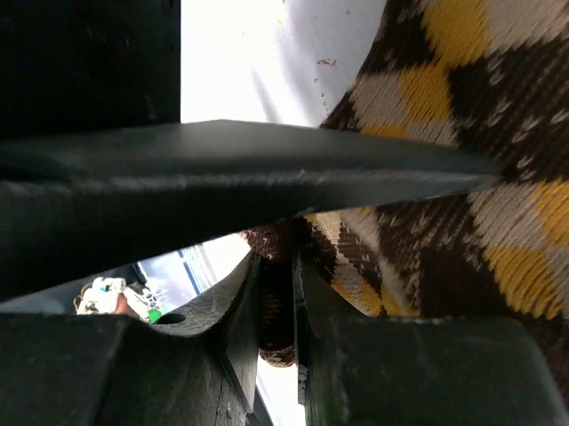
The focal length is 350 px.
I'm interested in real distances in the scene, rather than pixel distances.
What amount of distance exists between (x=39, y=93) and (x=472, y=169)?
3.21 inches

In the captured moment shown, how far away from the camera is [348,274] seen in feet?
0.405

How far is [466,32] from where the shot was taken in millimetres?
71

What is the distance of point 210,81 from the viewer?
7.11 inches

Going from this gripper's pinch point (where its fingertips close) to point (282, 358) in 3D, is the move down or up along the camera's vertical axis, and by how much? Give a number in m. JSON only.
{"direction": "down", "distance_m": 0.034}

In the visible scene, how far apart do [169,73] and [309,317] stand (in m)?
0.071

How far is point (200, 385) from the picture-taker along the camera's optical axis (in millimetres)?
57

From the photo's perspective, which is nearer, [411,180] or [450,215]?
[411,180]

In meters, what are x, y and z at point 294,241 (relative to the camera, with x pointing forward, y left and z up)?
(0.133, -0.001, -0.012)

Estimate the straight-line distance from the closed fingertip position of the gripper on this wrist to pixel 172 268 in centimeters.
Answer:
34.9

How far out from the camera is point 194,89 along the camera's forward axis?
0.201 m

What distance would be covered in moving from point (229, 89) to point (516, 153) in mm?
133

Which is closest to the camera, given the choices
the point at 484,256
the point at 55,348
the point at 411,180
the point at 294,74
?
the point at 55,348

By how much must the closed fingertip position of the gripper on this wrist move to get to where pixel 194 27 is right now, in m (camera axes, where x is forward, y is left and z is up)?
(0.024, 0.043, 0.110)

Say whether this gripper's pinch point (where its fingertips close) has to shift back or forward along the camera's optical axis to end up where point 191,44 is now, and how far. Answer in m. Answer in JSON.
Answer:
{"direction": "forward", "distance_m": 0.033}

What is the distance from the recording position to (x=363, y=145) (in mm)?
68

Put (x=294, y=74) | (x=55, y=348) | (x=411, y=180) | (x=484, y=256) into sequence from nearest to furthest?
(x=55, y=348), (x=411, y=180), (x=484, y=256), (x=294, y=74)

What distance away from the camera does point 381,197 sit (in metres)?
0.060

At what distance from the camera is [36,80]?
63 millimetres

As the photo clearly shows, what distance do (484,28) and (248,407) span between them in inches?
4.04

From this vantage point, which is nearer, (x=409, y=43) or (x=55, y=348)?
(x=55, y=348)

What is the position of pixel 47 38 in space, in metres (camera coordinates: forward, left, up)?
(0.063, 0.044, 0.031)

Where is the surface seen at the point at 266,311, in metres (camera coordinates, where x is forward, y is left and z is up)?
(0.122, 0.009, -0.035)

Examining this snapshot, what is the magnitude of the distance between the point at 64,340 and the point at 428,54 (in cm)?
8.5

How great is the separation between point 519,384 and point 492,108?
5.8cm

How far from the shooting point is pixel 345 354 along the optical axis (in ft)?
0.105
